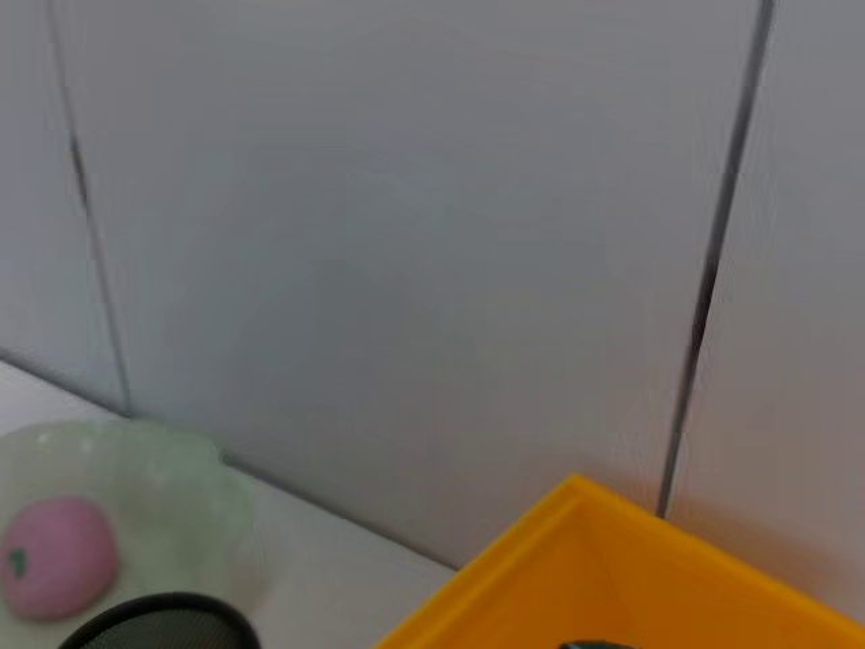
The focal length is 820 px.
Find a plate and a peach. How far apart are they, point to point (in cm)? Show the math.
Plate: pixel (137, 479), depth ~ 52.5 cm
Peach: pixel (56, 559), depth ~ 44.2 cm
Difference in the image plane ~ 3.0 cm
Depth difference = 52.5 - 44.2 = 8.3 cm
Straight-line distance = sqrt(difference in the image plane**2 + depth difference**2) = sqrt(3.0**2 + 8.3**2) = 8.8 cm
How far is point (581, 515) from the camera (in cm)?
39.9
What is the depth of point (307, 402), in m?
0.51
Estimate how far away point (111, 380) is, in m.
0.62
